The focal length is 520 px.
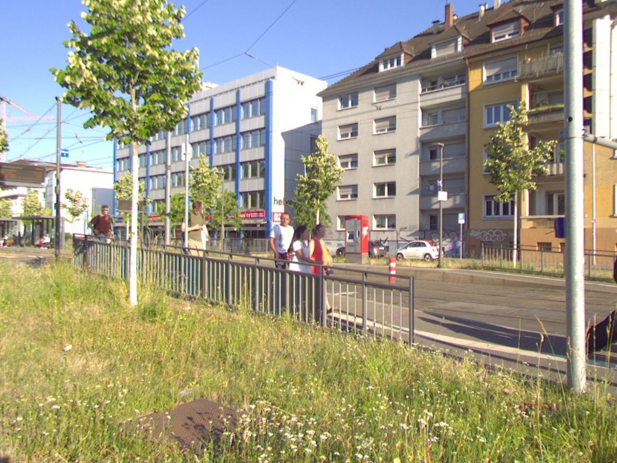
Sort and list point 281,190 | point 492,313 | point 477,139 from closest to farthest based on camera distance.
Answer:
point 492,313 < point 477,139 < point 281,190

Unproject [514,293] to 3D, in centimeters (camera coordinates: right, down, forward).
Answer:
(530, 155, 1308)

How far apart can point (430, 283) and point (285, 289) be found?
30.5 feet

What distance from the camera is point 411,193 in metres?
42.3

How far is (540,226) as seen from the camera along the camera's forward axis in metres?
32.6

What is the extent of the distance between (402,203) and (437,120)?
283 inches

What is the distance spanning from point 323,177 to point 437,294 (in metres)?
13.5

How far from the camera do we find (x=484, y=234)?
37.8 metres

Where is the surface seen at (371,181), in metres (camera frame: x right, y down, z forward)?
(5.56, -4.33, 45.39)

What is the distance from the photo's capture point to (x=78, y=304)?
28.9ft

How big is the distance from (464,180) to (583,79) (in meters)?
36.0

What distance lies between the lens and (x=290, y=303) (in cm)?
735

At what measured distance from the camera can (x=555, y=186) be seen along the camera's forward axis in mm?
34343

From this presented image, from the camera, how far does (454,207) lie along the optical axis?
130 feet

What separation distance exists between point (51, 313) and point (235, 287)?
289 cm

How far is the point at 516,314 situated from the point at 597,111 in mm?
26449

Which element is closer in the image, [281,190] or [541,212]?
[541,212]

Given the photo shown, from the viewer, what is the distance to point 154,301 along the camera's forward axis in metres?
8.09

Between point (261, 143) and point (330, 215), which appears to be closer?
point (330, 215)

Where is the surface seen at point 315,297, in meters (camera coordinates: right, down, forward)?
(0.11, 0.89, 7.12)

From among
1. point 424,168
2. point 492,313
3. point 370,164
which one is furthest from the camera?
point 370,164

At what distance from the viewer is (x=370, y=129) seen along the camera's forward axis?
149 feet

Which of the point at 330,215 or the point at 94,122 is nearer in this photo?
the point at 94,122
